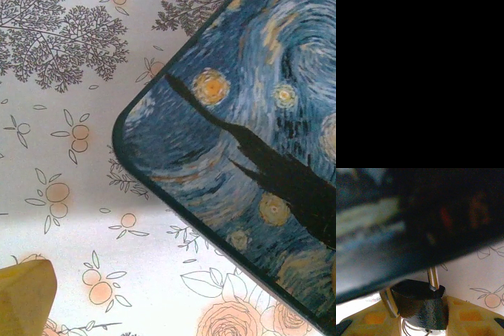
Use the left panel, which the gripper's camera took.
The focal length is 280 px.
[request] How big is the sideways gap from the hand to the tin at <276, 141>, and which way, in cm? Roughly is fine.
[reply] Right 3 cm.
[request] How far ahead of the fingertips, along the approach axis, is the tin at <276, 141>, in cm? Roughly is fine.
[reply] 2 cm.
